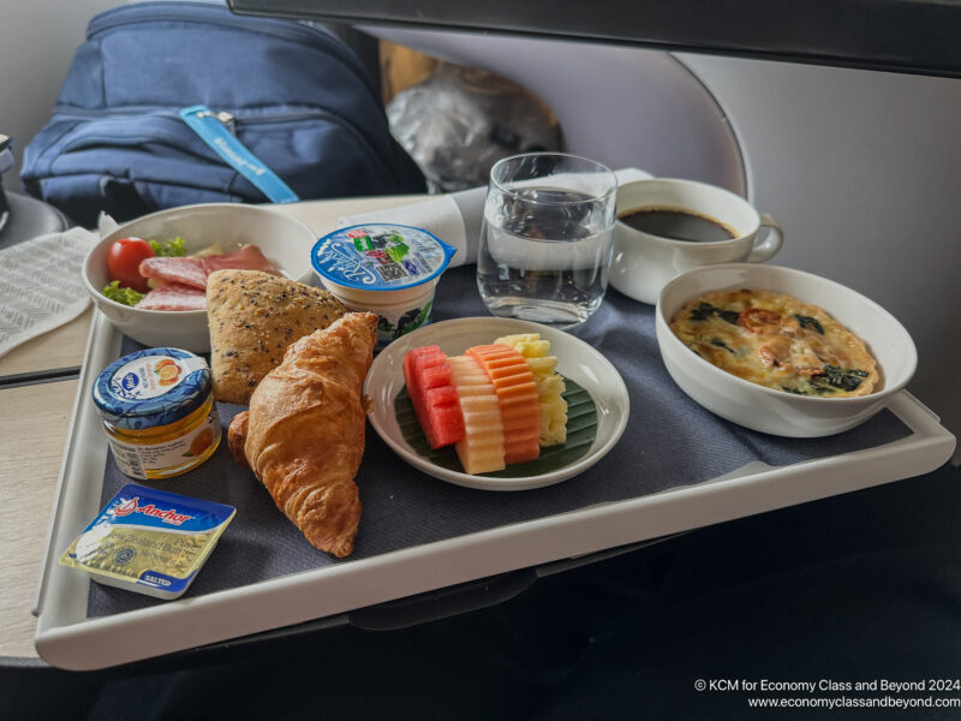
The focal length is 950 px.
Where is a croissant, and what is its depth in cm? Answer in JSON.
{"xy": [311, 430], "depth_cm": 42.2}
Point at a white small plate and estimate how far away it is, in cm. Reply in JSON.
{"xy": [479, 334], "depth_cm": 52.8}
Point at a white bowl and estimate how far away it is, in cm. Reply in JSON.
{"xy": [773, 400], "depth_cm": 45.7}
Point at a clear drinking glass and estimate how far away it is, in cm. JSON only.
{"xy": [547, 238], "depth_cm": 52.2}
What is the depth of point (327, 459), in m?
0.421
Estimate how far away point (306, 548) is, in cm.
41.6
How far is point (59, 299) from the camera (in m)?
0.577
